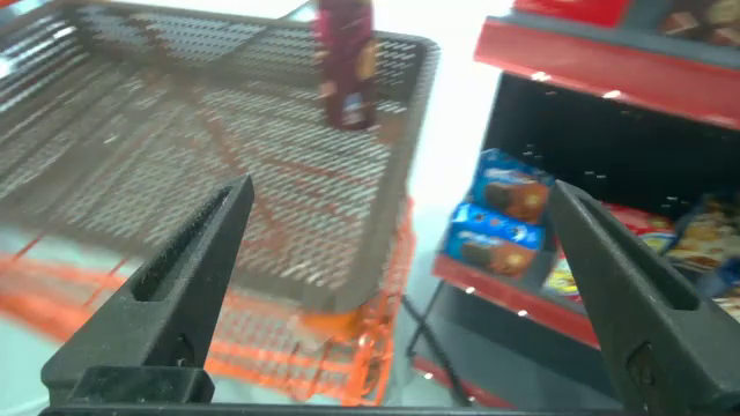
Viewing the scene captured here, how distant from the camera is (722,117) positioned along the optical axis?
0.313 m
